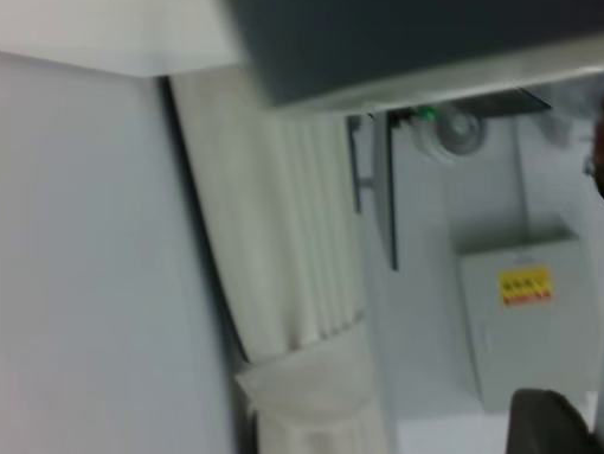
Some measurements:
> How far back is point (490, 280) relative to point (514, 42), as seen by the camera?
approx. 364.4 centimetres
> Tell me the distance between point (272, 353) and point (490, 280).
approx. 309.0 centimetres
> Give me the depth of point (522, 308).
approx. 377.1 centimetres
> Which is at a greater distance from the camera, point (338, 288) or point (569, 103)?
point (569, 103)
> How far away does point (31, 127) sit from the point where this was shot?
approx. 51.6 centimetres
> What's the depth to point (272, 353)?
approx. 84.8 centimetres
